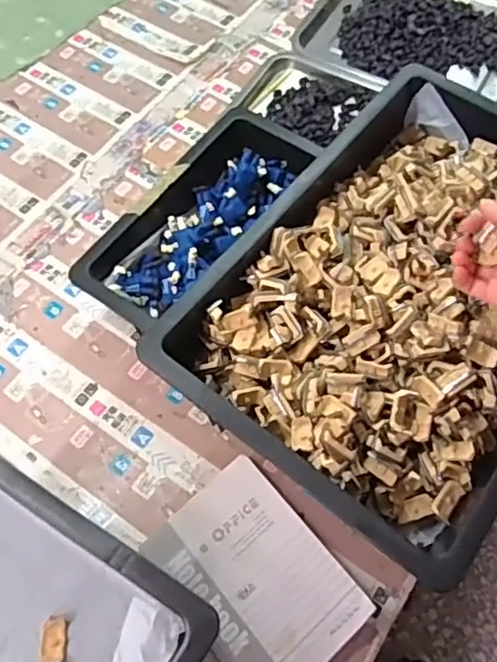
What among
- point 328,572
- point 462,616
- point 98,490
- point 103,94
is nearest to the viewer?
point 328,572

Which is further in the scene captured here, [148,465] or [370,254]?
[148,465]

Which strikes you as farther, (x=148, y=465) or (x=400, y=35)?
(x=400, y=35)

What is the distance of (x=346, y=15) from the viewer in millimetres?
993

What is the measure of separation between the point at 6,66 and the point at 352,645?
950mm

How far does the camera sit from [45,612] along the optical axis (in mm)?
503

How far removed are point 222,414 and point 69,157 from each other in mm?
553

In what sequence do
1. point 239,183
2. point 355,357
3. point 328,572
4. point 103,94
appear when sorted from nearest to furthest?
point 355,357, point 328,572, point 239,183, point 103,94

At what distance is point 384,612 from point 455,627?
84.9 cm

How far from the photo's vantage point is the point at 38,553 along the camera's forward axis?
520 millimetres

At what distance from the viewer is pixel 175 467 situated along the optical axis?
2.198 feet

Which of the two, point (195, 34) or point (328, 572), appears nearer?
point (328, 572)

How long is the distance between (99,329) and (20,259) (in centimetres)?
15.3

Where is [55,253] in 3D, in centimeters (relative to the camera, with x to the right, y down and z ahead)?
(-25.1, -10.4, 80.6)

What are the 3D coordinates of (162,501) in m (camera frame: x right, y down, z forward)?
(-0.090, 0.180, 0.659)

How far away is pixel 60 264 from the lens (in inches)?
31.27

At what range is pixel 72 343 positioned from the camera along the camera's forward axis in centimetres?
74.8

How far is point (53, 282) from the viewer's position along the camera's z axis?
30.82 inches

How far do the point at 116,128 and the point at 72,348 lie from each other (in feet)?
1.180

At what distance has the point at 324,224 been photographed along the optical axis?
23.92 inches

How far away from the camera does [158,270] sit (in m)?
0.720

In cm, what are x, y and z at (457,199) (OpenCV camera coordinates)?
(20.1, -12.7, 56.3)

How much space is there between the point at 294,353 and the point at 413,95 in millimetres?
344
